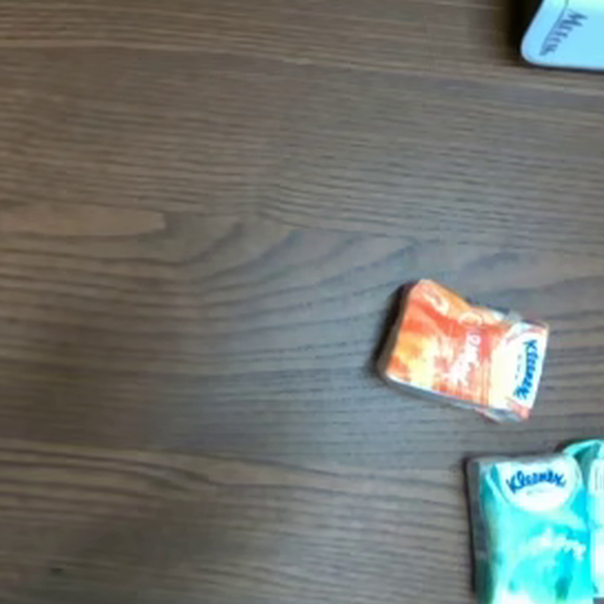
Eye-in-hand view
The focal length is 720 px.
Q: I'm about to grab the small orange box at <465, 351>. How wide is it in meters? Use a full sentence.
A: From the image, the width of the small orange box at <465, 351> is estimated at 0.050 m.
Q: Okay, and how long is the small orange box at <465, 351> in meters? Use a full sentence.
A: The overall length of the small orange box at <465, 351> works out to 0.073 m.
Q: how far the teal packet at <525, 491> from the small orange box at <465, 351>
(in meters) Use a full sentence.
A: The Euclidean distance from the teal packet at <525, 491> to the small orange box at <465, 351> measures 0.073 m.
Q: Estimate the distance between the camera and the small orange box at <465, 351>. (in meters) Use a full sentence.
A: From the viewpoint of this photo, the small orange box at <465, 351> is 0.347 m away.
